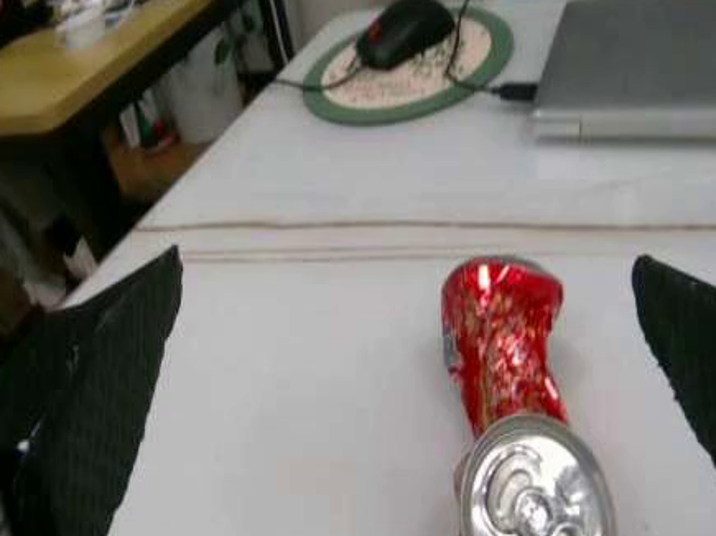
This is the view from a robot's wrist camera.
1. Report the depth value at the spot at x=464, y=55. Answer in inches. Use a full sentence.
The distance from the camera to the spot at x=464, y=55 is 20.4 inches.
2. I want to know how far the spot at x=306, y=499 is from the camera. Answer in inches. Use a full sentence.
In this image, the depth of the spot at x=306, y=499 is roughly 9.7 inches.
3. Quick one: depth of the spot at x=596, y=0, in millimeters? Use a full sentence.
The z-distance from the camera to the spot at x=596, y=0 is 496 millimeters.
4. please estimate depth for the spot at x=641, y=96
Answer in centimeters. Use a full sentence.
Measured from the camera, the spot at x=641, y=96 is 36.6 centimeters away.
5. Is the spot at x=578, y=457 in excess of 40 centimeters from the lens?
No.
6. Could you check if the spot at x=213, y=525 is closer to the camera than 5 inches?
No.
